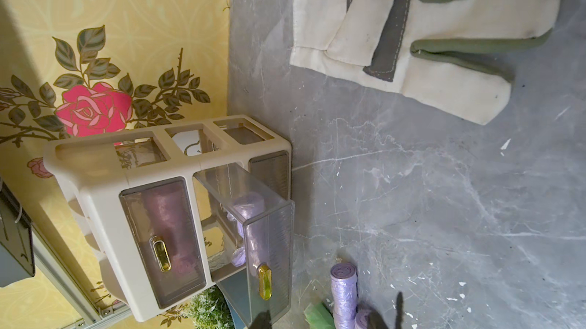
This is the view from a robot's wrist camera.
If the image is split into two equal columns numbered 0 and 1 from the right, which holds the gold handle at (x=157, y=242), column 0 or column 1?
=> column 1
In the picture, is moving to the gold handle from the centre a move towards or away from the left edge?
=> towards
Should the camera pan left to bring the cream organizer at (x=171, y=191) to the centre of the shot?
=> yes
